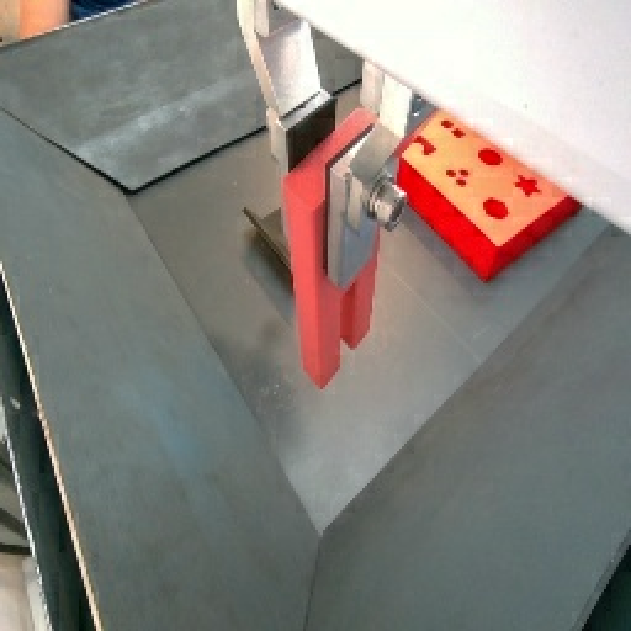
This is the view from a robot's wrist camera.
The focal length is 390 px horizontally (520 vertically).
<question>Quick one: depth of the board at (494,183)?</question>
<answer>549 millimeters</answer>
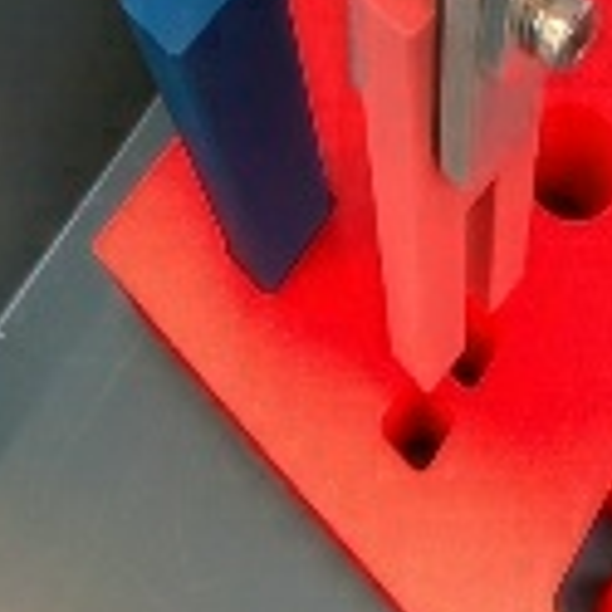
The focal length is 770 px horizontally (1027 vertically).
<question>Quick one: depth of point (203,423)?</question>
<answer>300 millimeters</answer>
